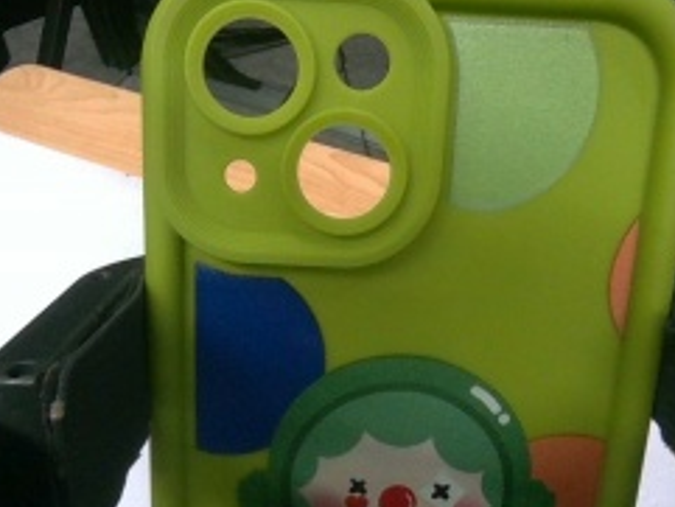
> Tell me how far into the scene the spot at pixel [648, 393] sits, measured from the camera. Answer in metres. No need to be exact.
0.08 meters
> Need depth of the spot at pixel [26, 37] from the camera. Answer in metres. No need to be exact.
1.57 meters
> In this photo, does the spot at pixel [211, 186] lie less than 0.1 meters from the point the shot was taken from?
Yes
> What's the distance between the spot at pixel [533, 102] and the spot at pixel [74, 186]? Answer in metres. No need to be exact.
0.41 meters
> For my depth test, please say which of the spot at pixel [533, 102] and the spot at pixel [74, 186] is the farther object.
The spot at pixel [74, 186]
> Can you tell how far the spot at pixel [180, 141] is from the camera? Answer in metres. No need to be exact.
0.08 meters
